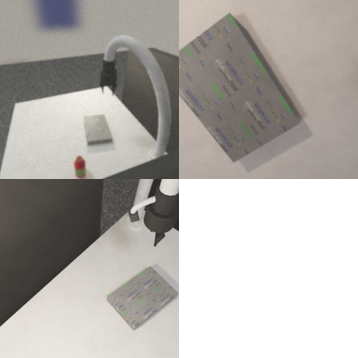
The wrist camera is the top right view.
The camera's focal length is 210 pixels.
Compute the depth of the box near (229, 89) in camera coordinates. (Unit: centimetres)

It's about 35.3 centimetres away.

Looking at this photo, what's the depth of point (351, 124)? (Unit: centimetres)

Around 40.8 centimetres.

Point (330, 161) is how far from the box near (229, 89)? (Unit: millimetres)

I'd say 257 millimetres.

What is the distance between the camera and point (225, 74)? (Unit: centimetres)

The depth is 34.8 centimetres.

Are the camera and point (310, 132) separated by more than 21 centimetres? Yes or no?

Yes.

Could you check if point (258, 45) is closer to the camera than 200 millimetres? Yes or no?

No.

